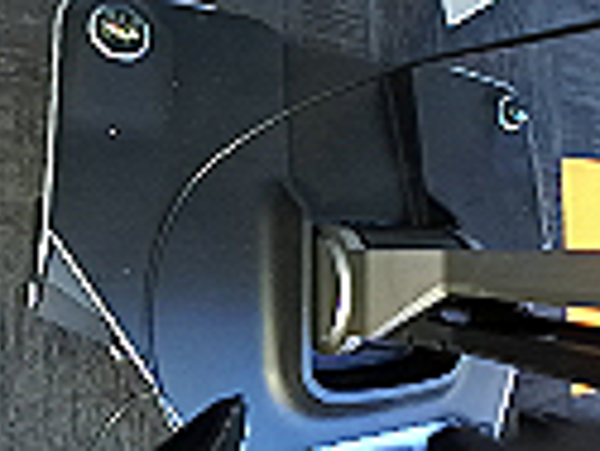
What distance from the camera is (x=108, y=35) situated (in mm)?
406

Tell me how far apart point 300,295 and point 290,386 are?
0.295ft

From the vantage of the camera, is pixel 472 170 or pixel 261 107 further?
pixel 472 170

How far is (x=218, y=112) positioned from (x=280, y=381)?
0.278 meters

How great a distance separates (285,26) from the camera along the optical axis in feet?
2.658

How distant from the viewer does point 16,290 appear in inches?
23.49

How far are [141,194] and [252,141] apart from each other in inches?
5.04

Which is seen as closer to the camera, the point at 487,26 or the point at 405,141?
the point at 405,141

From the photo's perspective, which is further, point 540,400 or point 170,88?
point 540,400

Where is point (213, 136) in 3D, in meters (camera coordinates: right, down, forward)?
(-0.088, -0.090, 0.441)

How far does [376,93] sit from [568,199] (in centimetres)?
83.9

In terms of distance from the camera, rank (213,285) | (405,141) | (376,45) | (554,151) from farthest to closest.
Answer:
(554,151), (376,45), (405,141), (213,285)

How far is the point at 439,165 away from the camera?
0.573 meters

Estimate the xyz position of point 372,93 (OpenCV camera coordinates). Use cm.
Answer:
(10.0, -18.4, 60.4)

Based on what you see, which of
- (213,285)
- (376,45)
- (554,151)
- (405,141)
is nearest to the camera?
(213,285)

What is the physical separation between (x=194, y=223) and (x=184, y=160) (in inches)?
2.47

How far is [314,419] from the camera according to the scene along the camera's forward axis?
422mm

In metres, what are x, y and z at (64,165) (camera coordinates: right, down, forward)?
(-0.206, -0.052, 0.377)

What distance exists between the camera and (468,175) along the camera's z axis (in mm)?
594

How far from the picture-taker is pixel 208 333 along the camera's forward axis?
400 mm

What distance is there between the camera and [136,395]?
2.139 feet

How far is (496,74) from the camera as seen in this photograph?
1.054 meters

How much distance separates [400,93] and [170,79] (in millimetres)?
318
